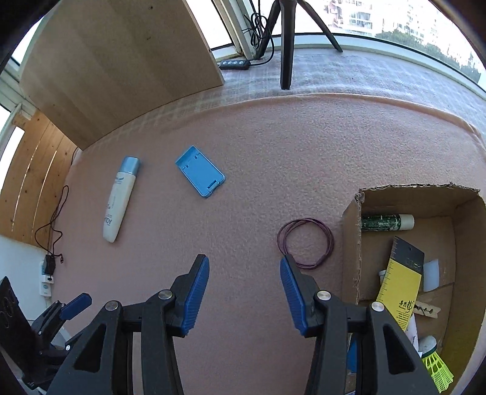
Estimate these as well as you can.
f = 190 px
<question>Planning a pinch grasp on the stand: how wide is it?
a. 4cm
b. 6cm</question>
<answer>a</answer>
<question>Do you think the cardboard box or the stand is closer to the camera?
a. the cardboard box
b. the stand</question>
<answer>a</answer>
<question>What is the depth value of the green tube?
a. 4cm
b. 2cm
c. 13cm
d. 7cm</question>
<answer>c</answer>
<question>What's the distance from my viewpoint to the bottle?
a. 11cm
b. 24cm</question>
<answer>b</answer>
